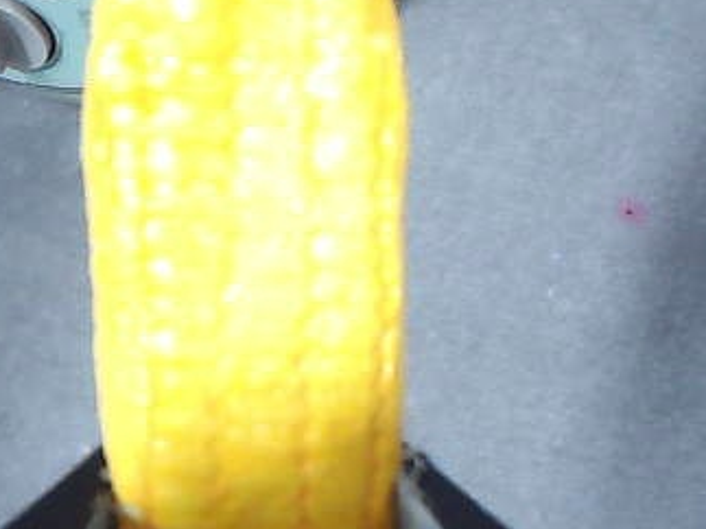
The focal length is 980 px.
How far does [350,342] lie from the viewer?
0.347 feet

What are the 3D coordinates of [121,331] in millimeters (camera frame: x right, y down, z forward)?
(-25, 7, 104)

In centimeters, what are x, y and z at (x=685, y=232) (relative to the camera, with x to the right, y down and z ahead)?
(12.4, -1.2, 38.4)

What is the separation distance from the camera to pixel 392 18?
107mm

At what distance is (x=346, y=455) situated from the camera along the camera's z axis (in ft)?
0.354

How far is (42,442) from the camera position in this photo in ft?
1.232

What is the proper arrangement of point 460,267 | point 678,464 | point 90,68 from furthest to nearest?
point 460,267 → point 678,464 → point 90,68

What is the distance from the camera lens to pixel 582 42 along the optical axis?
419 millimetres

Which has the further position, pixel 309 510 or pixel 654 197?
pixel 654 197

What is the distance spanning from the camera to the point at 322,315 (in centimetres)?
10.5

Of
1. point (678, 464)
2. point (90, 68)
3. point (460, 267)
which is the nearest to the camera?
point (90, 68)

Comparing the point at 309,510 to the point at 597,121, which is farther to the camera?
the point at 597,121

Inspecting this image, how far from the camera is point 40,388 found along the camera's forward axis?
0.384 metres

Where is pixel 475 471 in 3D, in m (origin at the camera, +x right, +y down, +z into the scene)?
(0.044, 0.074, 0.357)

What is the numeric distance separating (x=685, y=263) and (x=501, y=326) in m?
0.071

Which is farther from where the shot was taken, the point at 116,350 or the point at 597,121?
the point at 597,121

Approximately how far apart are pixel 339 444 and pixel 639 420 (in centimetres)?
27.4

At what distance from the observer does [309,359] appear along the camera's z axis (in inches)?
4.13

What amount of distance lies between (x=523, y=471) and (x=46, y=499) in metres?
0.270

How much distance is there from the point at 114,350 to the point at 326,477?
0.088 feet

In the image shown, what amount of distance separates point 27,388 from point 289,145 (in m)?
0.314

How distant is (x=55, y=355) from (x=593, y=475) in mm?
210

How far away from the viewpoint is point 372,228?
10.5cm
